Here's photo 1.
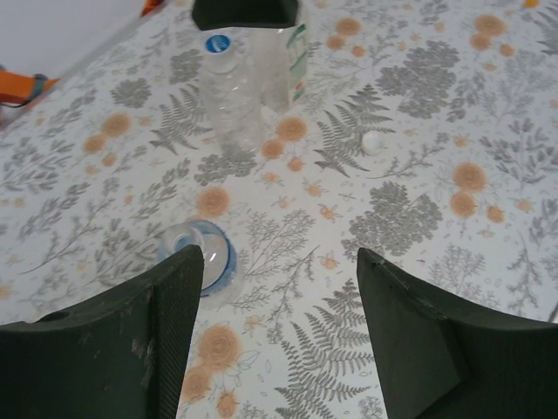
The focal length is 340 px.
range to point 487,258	38.9 cm.
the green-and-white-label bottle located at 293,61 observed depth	40.4 cm.
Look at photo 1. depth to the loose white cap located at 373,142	44.2 cm.
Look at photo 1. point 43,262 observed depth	41.3 cm.
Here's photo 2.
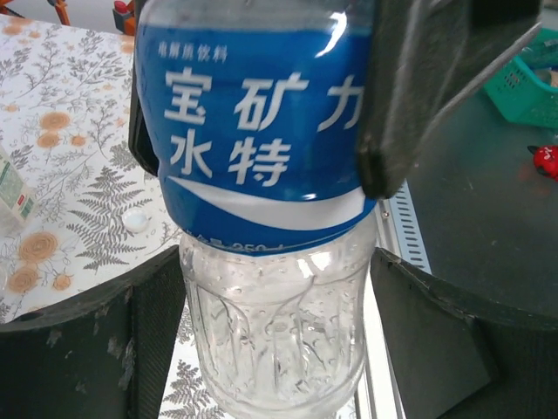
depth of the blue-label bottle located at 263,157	6.6 cm.
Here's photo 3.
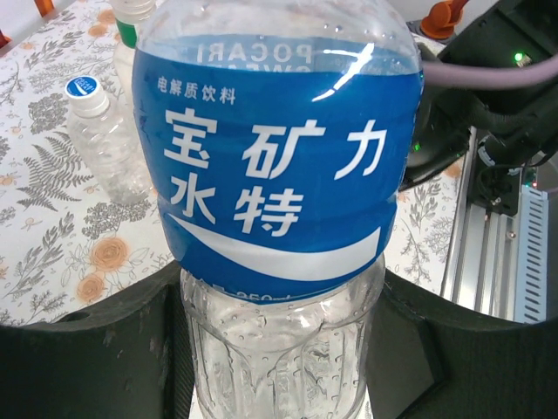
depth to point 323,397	10.8 cm.
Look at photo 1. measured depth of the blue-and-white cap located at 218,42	31.9 cm.
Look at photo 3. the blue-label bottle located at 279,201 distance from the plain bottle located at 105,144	32.1 cm.
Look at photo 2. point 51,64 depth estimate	57.8 cm.
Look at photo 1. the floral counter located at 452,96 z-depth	48.0 cm.
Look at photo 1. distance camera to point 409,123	46.6 cm.
